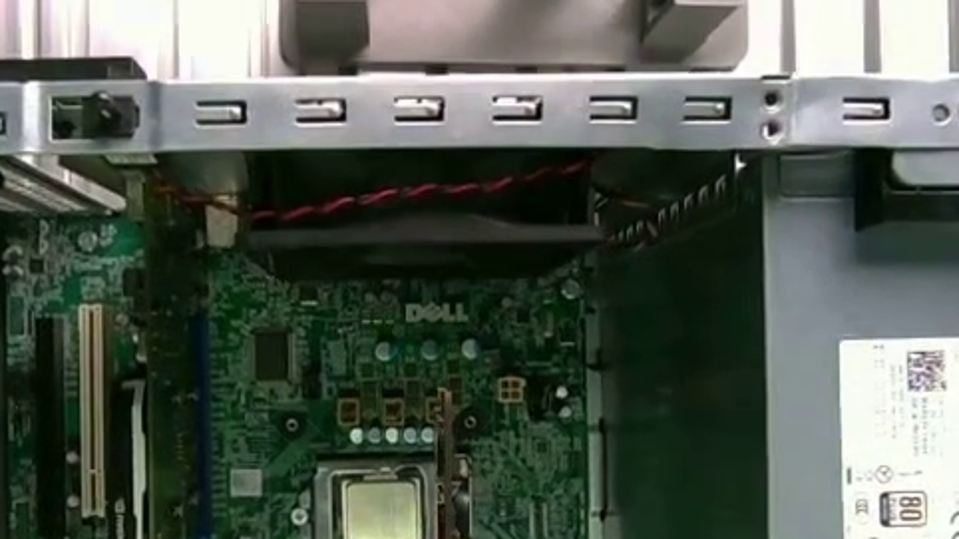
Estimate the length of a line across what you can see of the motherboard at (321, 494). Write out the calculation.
Actual span ≈ 24.2 cm
Edge pixels: (10, 505), (585, 486)
Apparent span = √((585 − 10)² + (505 − 486)²) = 575 px
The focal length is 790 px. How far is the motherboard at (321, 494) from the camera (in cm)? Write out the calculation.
Depth = focal length × actual span / apparent span = 790 × 24.2 / 575 = 33.2 cm
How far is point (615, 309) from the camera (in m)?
0.321
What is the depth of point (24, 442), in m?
0.329
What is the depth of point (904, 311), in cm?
19.4
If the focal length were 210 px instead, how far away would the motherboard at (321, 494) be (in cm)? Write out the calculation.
Depth = focal length × actual span / apparent span = 210 × 24.2 / 575 = 8.8 cm
